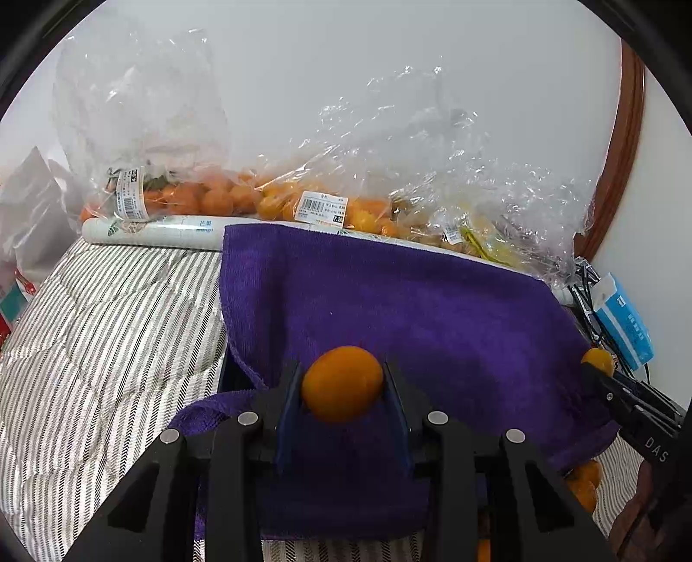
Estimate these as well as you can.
How far from the camera would you say the spot at pixel (353, 364) is? Answer: 4.1in
Pick the farther one: the spot at pixel (411, 311) or the spot at pixel (304, 342). Answer: the spot at pixel (411, 311)
Need the farther of the spot at pixel (126, 225) and the spot at pixel (305, 460) from the camera. Answer: the spot at pixel (126, 225)
What distance is the spot at pixel (477, 244) from the camera at? Answer: 11.0in
Camera-to-spot at pixel (352, 105) range? Answer: 9.7in
